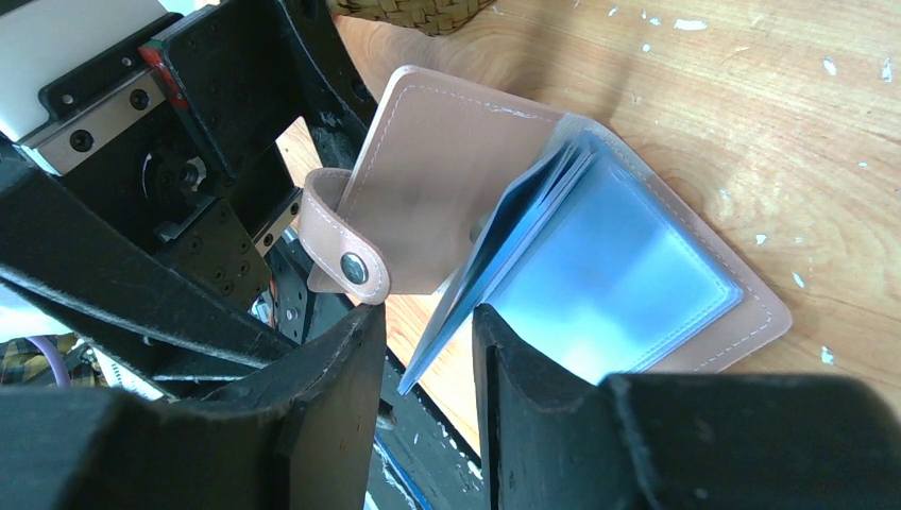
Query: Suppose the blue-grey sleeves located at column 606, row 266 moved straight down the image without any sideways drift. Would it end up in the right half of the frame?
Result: Yes
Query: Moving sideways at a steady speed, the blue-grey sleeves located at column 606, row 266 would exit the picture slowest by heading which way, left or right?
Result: Left
